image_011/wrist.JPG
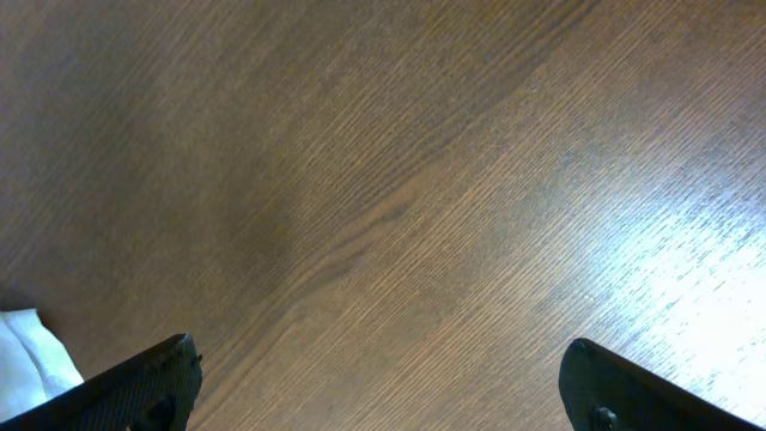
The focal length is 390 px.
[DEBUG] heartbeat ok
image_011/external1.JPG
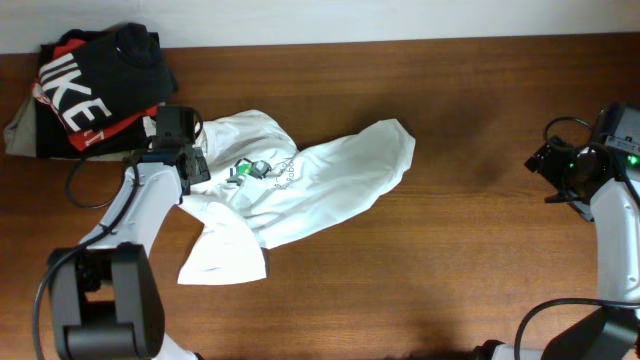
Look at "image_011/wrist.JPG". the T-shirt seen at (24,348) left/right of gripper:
left
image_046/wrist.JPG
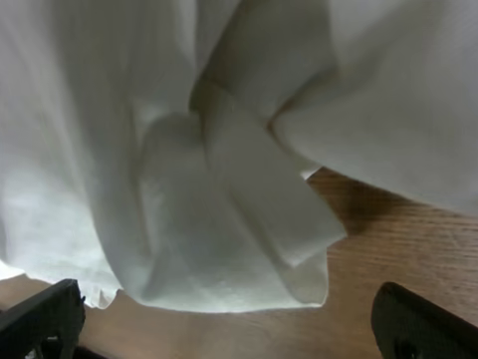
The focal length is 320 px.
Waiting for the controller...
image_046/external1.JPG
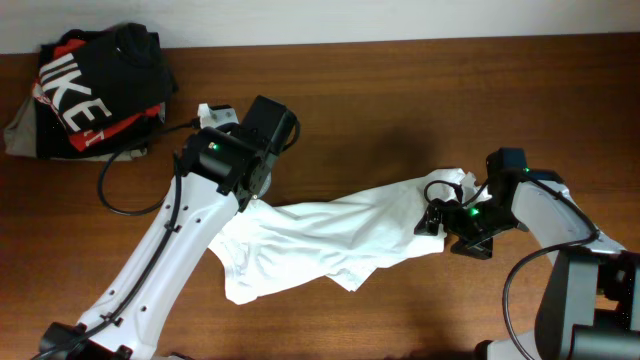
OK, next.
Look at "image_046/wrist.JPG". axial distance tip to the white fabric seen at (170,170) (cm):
1.0
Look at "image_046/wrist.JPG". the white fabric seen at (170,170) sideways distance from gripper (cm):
1.6 left
